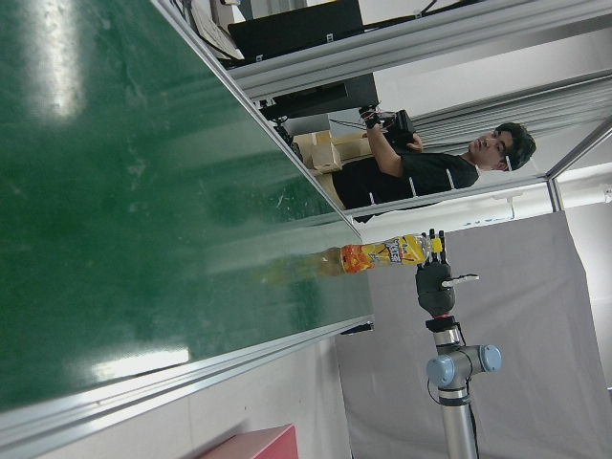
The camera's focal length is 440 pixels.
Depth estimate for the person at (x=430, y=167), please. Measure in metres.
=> 1.843 m.
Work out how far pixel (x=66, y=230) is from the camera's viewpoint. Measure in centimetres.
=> 18.7 cm.
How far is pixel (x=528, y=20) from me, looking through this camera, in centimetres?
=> 62.4 cm.
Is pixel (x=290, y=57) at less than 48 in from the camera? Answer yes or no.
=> Yes.
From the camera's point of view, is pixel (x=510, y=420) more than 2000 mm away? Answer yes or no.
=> No.
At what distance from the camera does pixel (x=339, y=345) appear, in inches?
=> 67.3 in.
